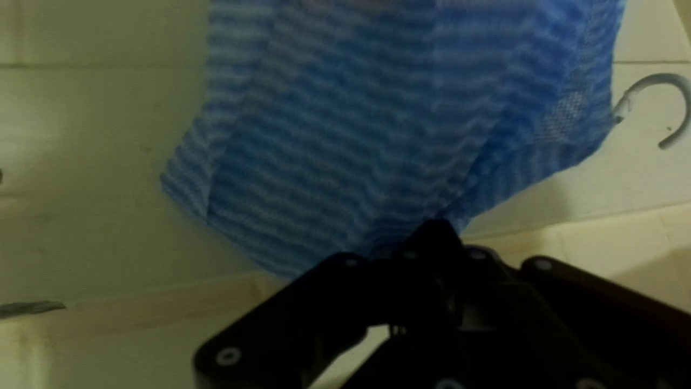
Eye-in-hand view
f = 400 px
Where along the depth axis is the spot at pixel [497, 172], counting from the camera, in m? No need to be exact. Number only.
0.15
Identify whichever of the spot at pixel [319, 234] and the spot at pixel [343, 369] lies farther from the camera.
spot at pixel [319, 234]
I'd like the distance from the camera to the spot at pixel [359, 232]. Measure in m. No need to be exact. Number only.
0.14
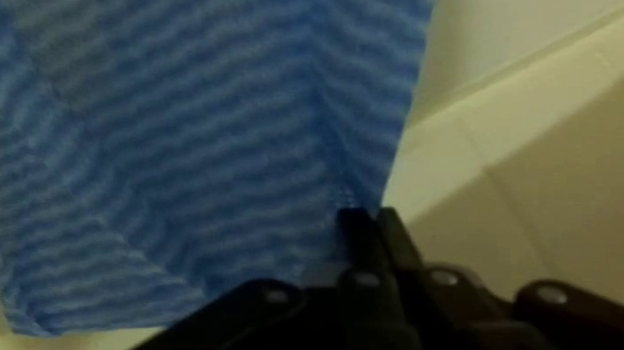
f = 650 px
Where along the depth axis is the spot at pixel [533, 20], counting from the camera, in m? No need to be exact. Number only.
0.32
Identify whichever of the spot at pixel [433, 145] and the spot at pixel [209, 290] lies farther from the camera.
spot at pixel [433, 145]
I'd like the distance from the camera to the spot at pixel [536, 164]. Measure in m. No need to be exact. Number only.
0.33
